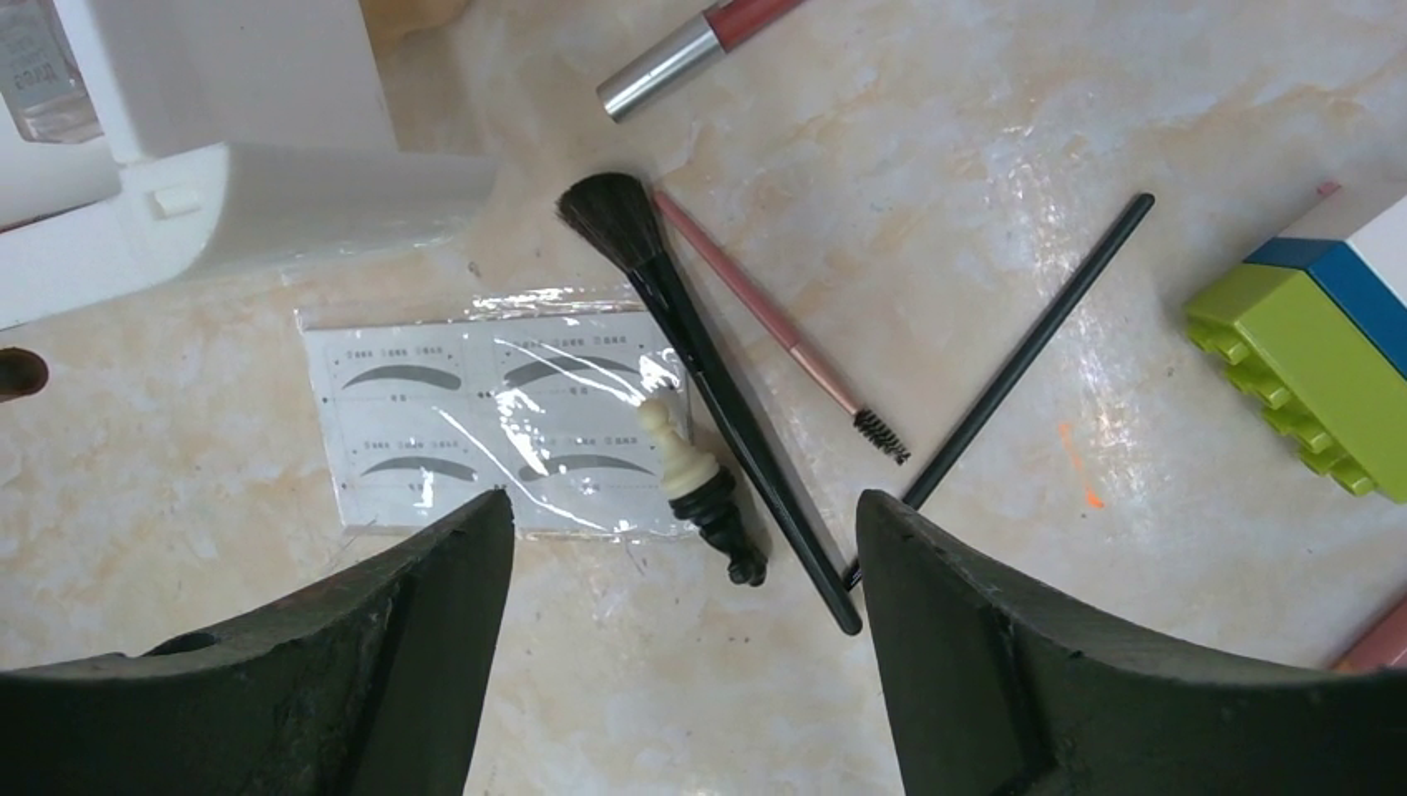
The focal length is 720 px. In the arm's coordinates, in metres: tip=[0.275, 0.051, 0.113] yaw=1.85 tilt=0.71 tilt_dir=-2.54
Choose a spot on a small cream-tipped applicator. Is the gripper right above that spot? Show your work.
Small cream-tipped applicator: pixel (697, 473)
Where the gripper would land: (764, 406)
Error right in the picture: about -0.018 m
Error up in the picture: about -0.020 m
Picture right, in the arm's axes = (cos(yaw), sin(yaw)) = (cos(1.85), sin(1.85)) = (-0.276, 0.961)
Picture up, in the arm's axes = (-sin(yaw), cos(yaw)) = (-0.961, -0.276)
Move = error right * picture right + error up * picture up = -0.018 * (-0.276, 0.961) + (-0.020) * (-0.961, -0.276) = (0.024, -0.012) m
Target = tip + move = (0.275, 0.051) + (0.024, -0.012) = (0.299, 0.039) m
Distance to move = sqrt(0.024^2 + (-0.012)^2) = 0.027 m
Lined up (within 0.02 m)? 0.027 >= 0.02, so no
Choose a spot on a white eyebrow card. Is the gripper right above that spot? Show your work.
White eyebrow card: pixel (481, 423)
Where the gripper would land: (764, 406)
Error right in the picture: about -0.106 m
Error up in the picture: about -0.012 m
Picture right, in the arm's axes = (cos(yaw), sin(yaw)) = (cos(1.85), sin(1.85)) = (-0.276, 0.961)
Picture up, in the arm's axes = (-sin(yaw), cos(yaw)) = (-0.961, -0.276)
Move = error right * picture right + error up * picture up = -0.106 * (-0.276, 0.961) + (-0.012) * (-0.961, -0.276) = (0.041, -0.099) m
Target = tip + move = (0.275, 0.051) + (0.041, -0.099) = (0.316, -0.048) m
Distance to move = sqrt(0.041^2 + (-0.099)^2) = 0.107 m
Lined up (within 0.02 m)? 0.107 >= 0.02, so no
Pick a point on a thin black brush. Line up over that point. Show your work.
Thin black brush: pixel (1029, 340)
Where the gripper would land: (764, 406)
Error right in the picture: about 0.081 m
Error up in the picture: about 0.026 m
Picture right, in the arm's axes = (cos(yaw), sin(yaw)) = (cos(1.85), sin(1.85)) = (-0.276, 0.961)
Picture up, in the arm's axes = (-sin(yaw), cos(yaw)) = (-0.961, -0.276)
Move = error right * picture right + error up * picture up = 0.081 * (-0.276, 0.961) + 0.026 * (-0.961, -0.276) = (-0.047, 0.071) m
Target = tip + move = (0.275, 0.051) + (-0.047, 0.071) = (0.228, 0.122) m
Distance to move = sqrt((-0.047)^2 + 0.071^2) = 0.085 m
Lined up before the move (within 0.02 m)? 0.085 >= 0.02, so no
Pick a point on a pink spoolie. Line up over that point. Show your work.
Pink spoolie: pixel (783, 335)
Where the gripper would land: (764, 406)
Error right in the picture: about 0.006 m
Error up in the picture: about 0.025 m
Picture right, in the arm's axes = (cos(yaw), sin(yaw)) = (cos(1.85), sin(1.85)) = (-0.276, 0.961)
Picture up, in the arm's axes = (-sin(yaw), cos(yaw)) = (-0.961, -0.276)
Move = error right * picture right + error up * picture up = 0.006 * (-0.276, 0.961) + 0.025 * (-0.961, -0.276) = (-0.026, -0.001) m
Target = tip + move = (0.275, 0.051) + (-0.026, -0.001) = (0.249, 0.050) m
Distance to move = sqrt((-0.026)^2 + (-0.001)^2) = 0.026 m
Lined up before the move (within 0.02 m)? 0.026 >= 0.02, so no
